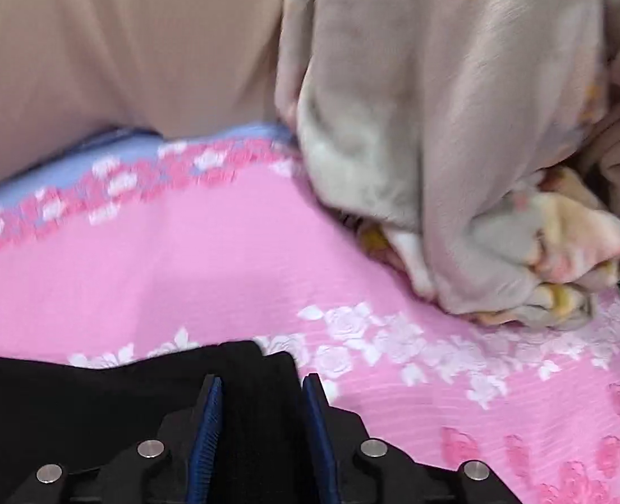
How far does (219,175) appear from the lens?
379 millimetres

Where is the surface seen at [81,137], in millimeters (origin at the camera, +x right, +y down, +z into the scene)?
(-299, -168, 378)

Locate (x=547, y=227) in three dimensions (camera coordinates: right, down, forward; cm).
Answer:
(21.0, -2.9, 25.2)

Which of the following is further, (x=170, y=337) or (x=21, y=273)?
(x=21, y=273)

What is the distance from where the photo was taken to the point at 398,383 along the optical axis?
0.675 feet

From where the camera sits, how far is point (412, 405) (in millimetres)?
196

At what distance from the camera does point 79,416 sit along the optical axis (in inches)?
5.73

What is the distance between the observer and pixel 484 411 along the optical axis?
200 millimetres

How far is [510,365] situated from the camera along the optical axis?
232mm

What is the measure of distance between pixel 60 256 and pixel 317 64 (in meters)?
0.332

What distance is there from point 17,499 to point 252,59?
432 millimetres

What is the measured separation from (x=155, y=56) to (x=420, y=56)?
0.279m

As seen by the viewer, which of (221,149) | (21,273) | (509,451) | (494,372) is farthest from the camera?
(221,149)

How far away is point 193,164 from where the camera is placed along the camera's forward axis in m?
0.399

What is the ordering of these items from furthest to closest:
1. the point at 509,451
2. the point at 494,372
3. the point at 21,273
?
the point at 21,273 → the point at 494,372 → the point at 509,451

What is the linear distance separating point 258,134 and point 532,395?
0.417 m

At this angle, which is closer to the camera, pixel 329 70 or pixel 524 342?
pixel 524 342

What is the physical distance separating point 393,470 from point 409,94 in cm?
27.4

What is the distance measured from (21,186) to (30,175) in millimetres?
24

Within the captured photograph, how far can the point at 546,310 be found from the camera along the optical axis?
0.854ft

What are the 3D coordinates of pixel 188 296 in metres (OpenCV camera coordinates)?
(-0.093, 0.034, 0.255)

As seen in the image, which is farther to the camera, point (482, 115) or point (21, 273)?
point (21, 273)

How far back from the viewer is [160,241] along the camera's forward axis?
0.310m
